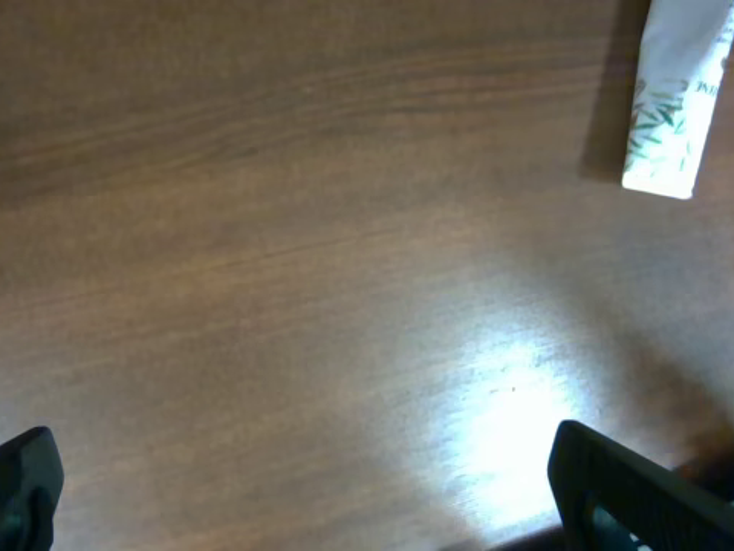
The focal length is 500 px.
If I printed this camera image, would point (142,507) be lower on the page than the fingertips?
Yes.
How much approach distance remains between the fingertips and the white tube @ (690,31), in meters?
Approx. 0.324 m.
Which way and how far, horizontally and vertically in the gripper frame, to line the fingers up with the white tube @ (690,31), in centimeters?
Move 27.3 cm to the right and 7.5 cm up.
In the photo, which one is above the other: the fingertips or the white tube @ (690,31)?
The white tube @ (690,31) appears above the fingertips in the photo.
